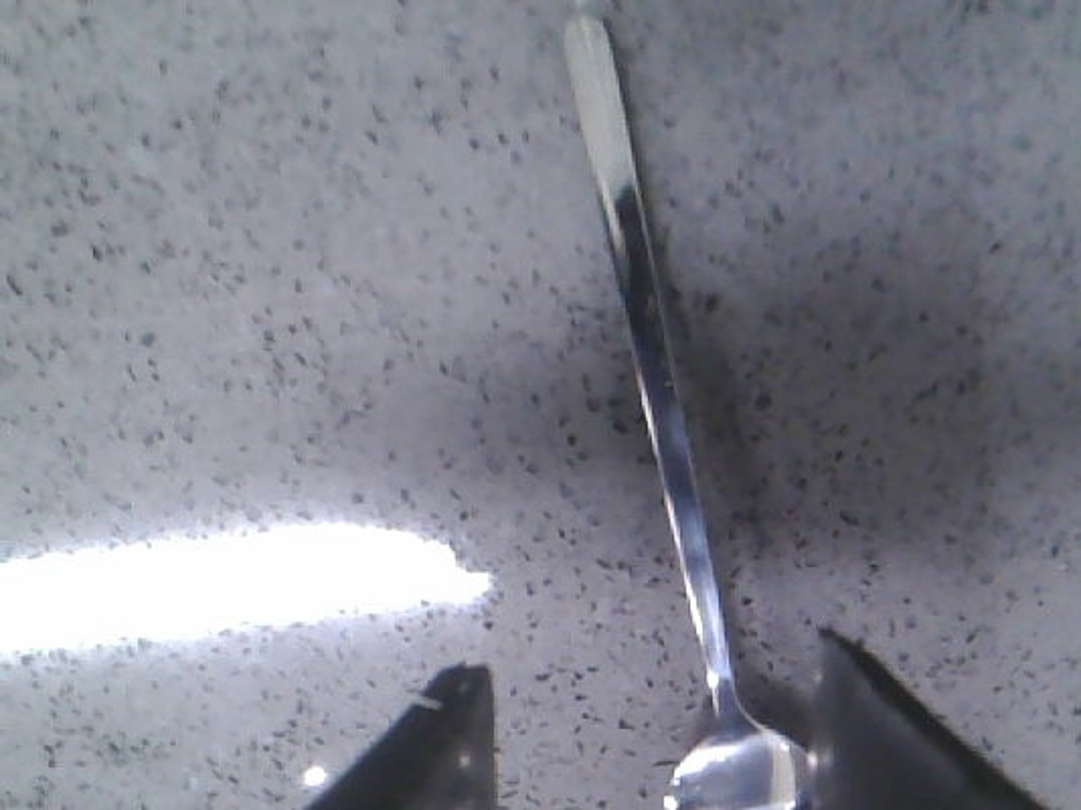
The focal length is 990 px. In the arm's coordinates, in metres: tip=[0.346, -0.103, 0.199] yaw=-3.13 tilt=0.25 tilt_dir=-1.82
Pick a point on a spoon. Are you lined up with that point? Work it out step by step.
Spoon: at (739, 804)
Spot straight below the gripper: (635, 568)
Offset right in the image ~ 0.020 m
Offset up in the image ~ -0.049 m
Image right, in the arm's axes = (cos(yaw), sin(yaw)) = (cos(-3.13), sin(-3.13)) = (-1.000, -0.012)
Image up, in the arm's axes = (-sin(yaw), cos(yaw)) = (0.012, -1.000)
Move = offset right * image right + offset up * image up = 0.020 * (-1.000, -0.012) + (-0.049) * (0.012, -1.000) = (-0.021, 0.049) m
Target = tip + move = (0.346, -0.103) + (-0.021, 0.049) = (0.325, -0.054) m
Distance to move = sqrt((-0.021)**2 + 0.049**2) = 0.053 m
Lined up (within 0.02 m)? 0.053 >= 0.02, so no
